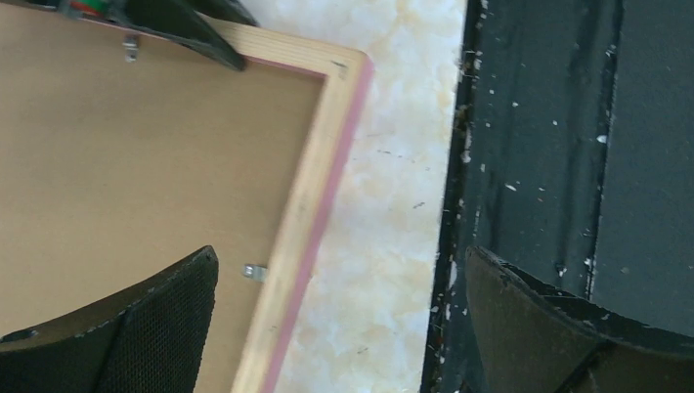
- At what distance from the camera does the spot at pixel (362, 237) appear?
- 220 millimetres
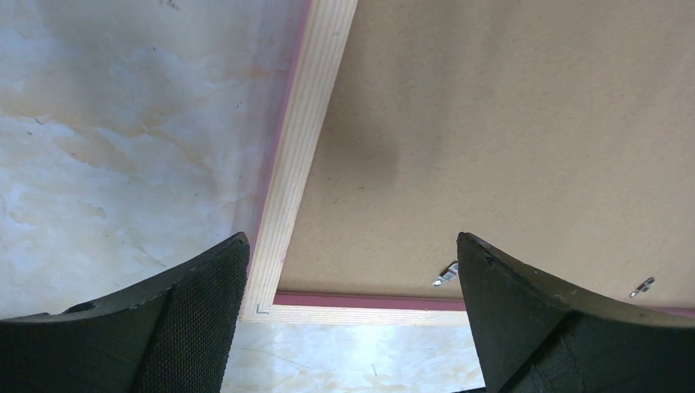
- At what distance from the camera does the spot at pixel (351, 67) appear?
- 150 millimetres
